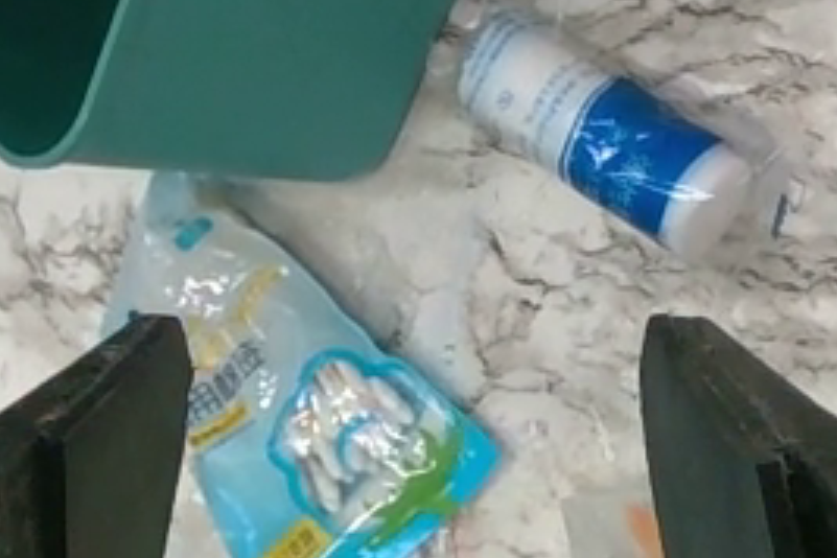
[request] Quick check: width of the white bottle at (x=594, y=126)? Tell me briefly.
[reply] The white bottle at (x=594, y=126) measures 1.2 inches across.
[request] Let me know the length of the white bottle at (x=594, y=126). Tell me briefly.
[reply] Measured along its longest side, the white bottle at (x=594, y=126) is about 3.3 inches.
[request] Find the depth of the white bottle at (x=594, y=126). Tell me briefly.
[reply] In this image, the depth of the white bottle at (x=594, y=126) is roughly 12.4 inches.
